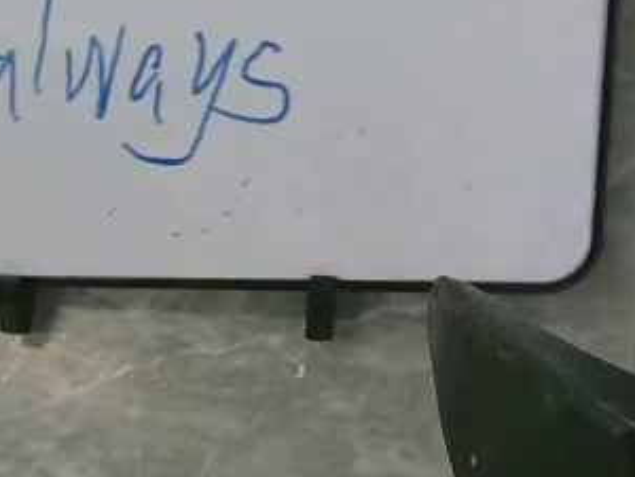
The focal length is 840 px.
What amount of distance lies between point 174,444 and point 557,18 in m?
0.26

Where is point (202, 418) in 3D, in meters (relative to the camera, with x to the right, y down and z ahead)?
(-0.057, 0.087, 0.405)

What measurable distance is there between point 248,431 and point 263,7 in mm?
198

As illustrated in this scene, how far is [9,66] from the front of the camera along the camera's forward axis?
1.202 feet

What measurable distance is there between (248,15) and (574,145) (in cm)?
15.1

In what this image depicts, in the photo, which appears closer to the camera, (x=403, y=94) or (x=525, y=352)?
(x=525, y=352)

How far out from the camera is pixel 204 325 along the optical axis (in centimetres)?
41.9

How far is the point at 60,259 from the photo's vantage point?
0.39 metres

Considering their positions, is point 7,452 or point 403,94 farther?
point 7,452

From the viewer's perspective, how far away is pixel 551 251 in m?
0.39

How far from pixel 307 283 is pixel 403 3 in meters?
0.13

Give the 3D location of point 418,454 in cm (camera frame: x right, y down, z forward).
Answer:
(4.5, 10.0, 40.3)

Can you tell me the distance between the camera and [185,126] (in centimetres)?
37.2

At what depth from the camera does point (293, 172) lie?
1.239 feet

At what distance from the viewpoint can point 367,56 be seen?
0.36 m

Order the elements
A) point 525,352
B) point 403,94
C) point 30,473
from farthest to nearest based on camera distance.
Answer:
1. point 30,473
2. point 403,94
3. point 525,352

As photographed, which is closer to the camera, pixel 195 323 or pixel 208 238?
pixel 208 238

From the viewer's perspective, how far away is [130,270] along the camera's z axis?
0.39 m

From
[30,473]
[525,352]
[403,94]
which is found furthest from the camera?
[30,473]

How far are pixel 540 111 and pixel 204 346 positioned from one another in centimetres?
19.3

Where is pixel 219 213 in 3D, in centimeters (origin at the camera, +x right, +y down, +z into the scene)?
(-4.6, -1.2, 38.4)

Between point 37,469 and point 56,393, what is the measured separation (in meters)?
0.04

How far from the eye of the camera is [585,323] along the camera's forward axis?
0.42m
